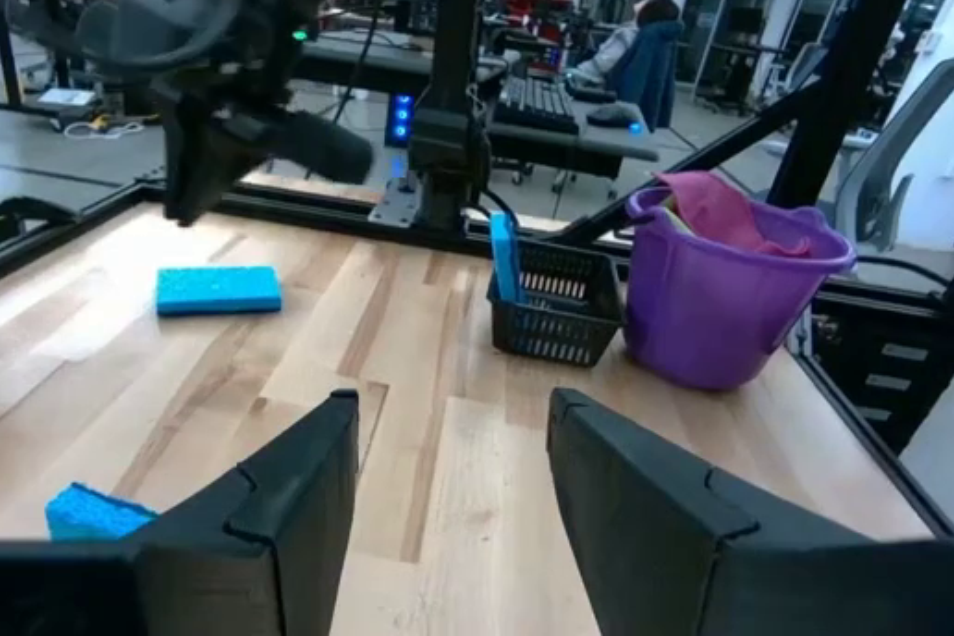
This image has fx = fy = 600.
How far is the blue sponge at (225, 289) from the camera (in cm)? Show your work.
Actual span ~ 10.2 cm
Opposite edges: (157, 292), (279, 287)
Span in the image = sqrt((279 - 157)**2 + (292 - 287)**2) = 122 px
Distance = focal length * actual span / span in the image = 600 * 10.2 / 122 = 50.2 cm
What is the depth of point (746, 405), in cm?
48.2
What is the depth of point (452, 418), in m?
0.426
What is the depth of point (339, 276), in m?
0.606
